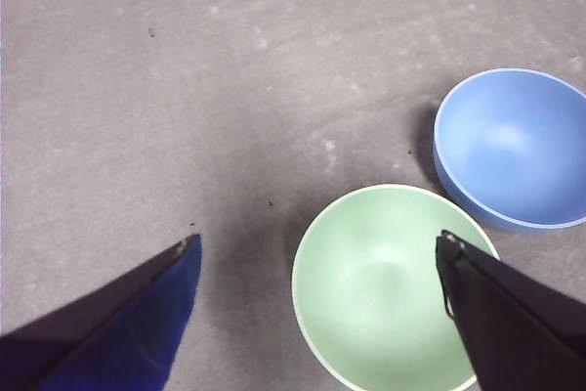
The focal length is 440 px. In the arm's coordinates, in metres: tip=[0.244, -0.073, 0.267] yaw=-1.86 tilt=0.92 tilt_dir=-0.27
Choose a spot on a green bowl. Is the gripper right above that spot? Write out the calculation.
Green bowl: pixel (376, 326)
Spot straight below the gripper: (327, 351)
Gap right in the picture: about 0.038 m
Gap up in the picture: about 0.026 m
Picture right, in the arm's axes = (cos(yaw), sin(yaw)) = (cos(-1.86), sin(-1.86)) = (-0.285, -0.958)
Picture up, in the arm's axes = (-sin(yaw), cos(yaw)) = (0.958, -0.285)
Move = gap right * picture right + gap up * picture up = 0.038 * (-0.285, -0.958) + 0.026 * (0.958, -0.285) = (0.014, -0.044) m
Goal = tip + move = (0.244, -0.073) + (0.014, -0.044) = (0.258, -0.117) m
Distance to move = sqrt(0.014^2 + (-0.044)^2) = 0.046 m
Lined up (within 0.02 m)? 0.046 >= 0.02, so no
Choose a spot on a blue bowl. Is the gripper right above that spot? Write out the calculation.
Blue bowl: pixel (528, 155)
Spot straight below the gripper: (327, 351)
Gap right in the picture: about 0.195 m
Gap up in the picture: about 0.181 m
Picture right, in the arm's axes = (cos(yaw), sin(yaw)) = (cos(-1.86), sin(-1.86)) = (-0.285, -0.958)
Picture up, in the arm's axes = (-sin(yaw), cos(yaw)) = (0.958, -0.285)
Move = gap right * picture right + gap up * picture up = 0.195 * (-0.285, -0.958) + 0.181 * (0.958, -0.285) = (0.118, -0.238) m
Goal = tip + move = (0.244, -0.073) + (0.118, -0.238) = (0.362, -0.311) m
Distance to move = sqrt(0.118^2 + (-0.238)^2) = 0.266 m
Lined up (within 0.02 m)? 0.266 >= 0.02, so no
